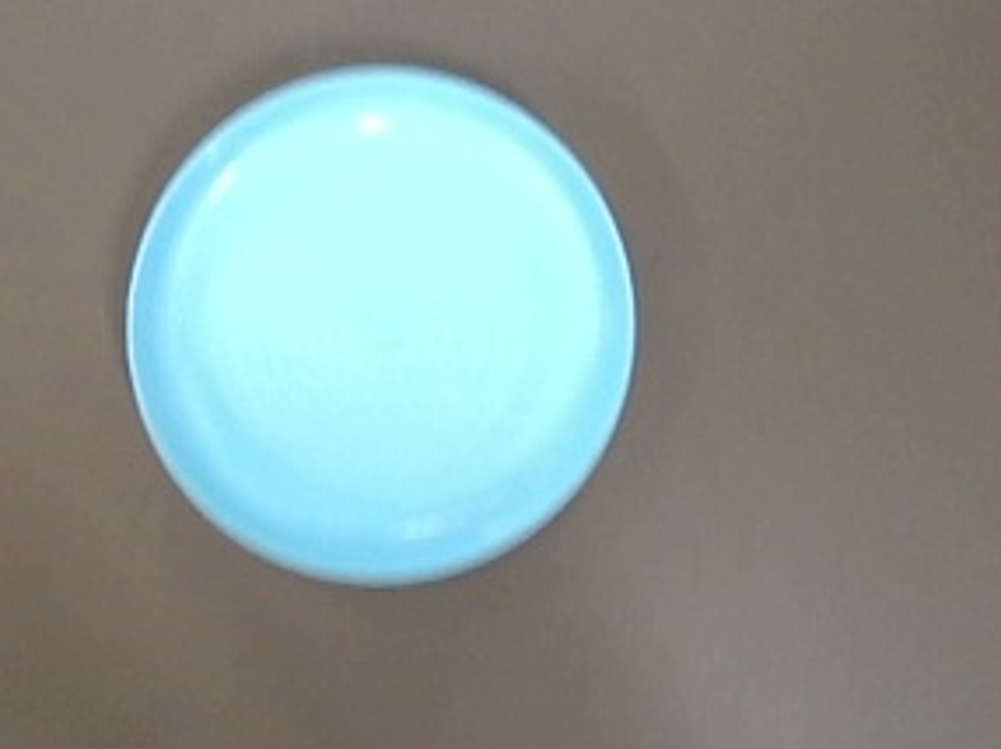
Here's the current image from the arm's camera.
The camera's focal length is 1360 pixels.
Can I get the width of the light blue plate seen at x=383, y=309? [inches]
7.3 in
